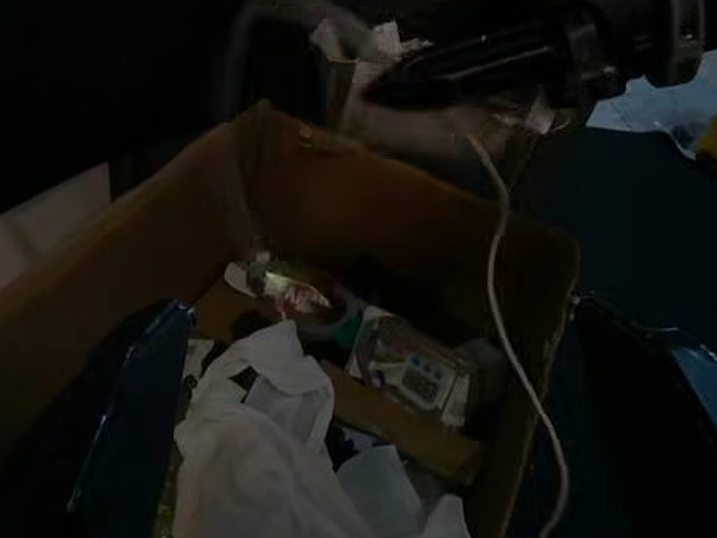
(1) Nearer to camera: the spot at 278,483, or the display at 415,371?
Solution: The spot at 278,483
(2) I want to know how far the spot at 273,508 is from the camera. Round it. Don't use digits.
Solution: Thirteen inches
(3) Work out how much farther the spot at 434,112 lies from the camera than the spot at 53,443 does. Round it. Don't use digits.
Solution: Seven inches
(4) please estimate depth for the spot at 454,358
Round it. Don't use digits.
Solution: Twenty-one inches
